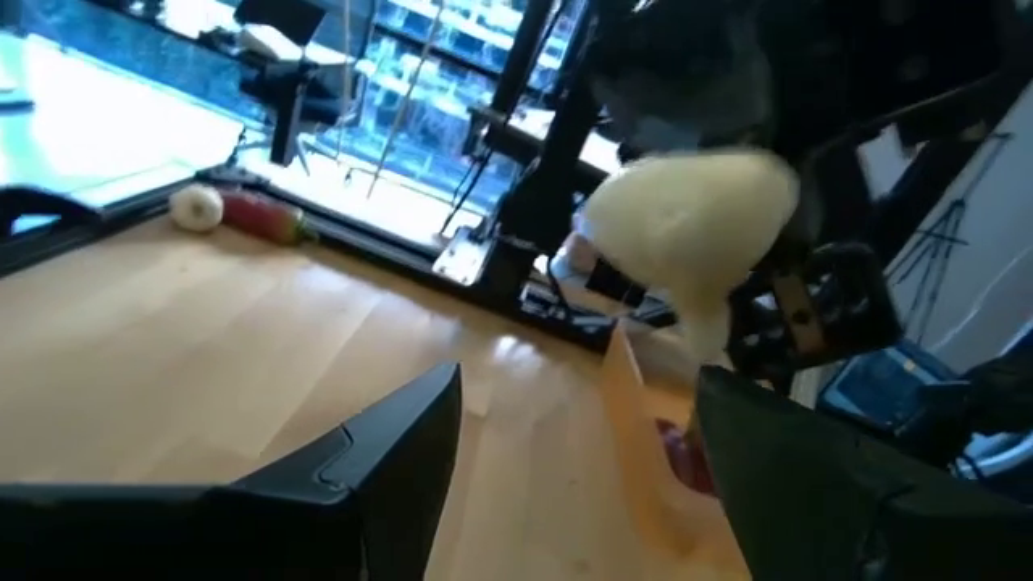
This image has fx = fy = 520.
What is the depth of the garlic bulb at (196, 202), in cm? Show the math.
True size ≈ 4.7 cm
Edges: (196, 184), (196, 231)
Size in pixels = 231 − 184 = 47 px
Distance = focal length × true size / size in pixels = 520 × 4.7 / 47 = 52.0 cm
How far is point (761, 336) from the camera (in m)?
0.198
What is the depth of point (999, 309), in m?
2.828
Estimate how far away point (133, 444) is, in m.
0.314
